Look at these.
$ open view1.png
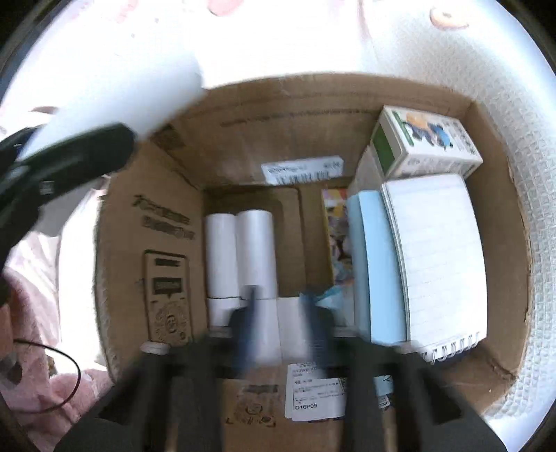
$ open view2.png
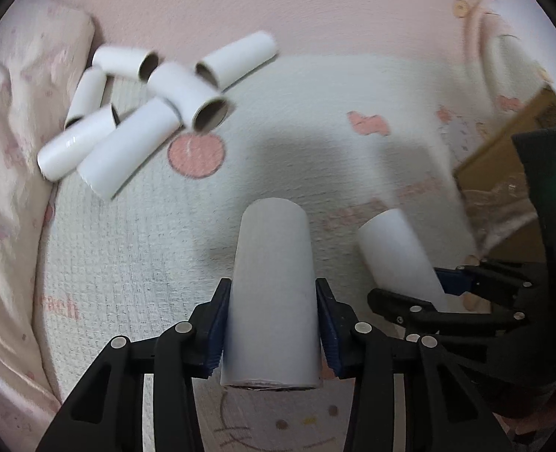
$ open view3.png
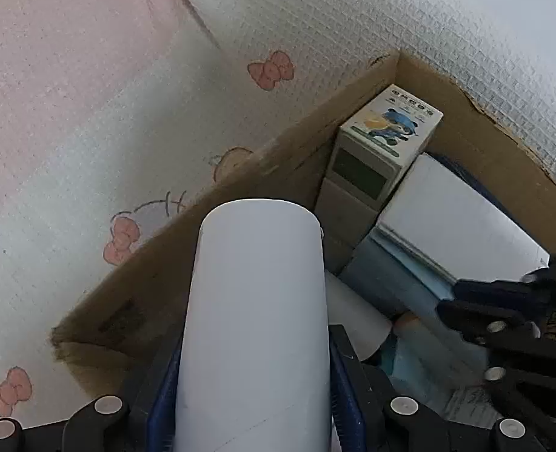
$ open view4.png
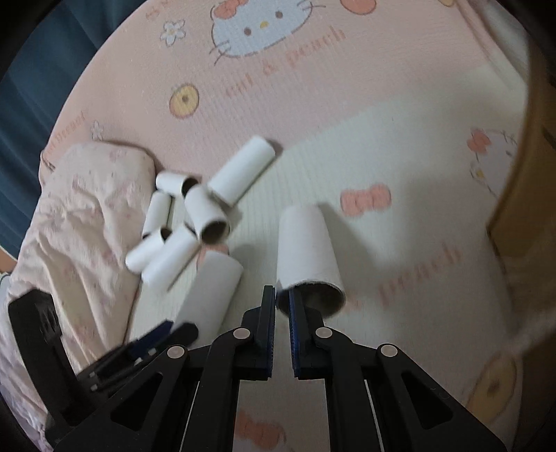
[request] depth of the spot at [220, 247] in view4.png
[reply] Approx. 22.7 centimetres.
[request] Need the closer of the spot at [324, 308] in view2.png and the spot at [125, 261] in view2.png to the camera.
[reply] The spot at [324, 308] in view2.png.
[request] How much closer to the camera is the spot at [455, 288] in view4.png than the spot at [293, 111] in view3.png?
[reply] 26.3 centimetres.
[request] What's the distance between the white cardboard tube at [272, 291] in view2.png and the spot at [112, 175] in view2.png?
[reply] Approx. 16.8 centimetres.
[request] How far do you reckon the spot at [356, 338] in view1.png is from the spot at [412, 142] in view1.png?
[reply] Approx. 12.9 centimetres.
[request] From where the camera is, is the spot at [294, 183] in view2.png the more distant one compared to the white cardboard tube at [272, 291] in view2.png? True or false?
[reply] True.
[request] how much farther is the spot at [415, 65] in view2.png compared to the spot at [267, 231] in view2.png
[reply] Approx. 15.5 centimetres.
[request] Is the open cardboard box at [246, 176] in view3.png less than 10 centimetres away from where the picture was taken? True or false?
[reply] False.
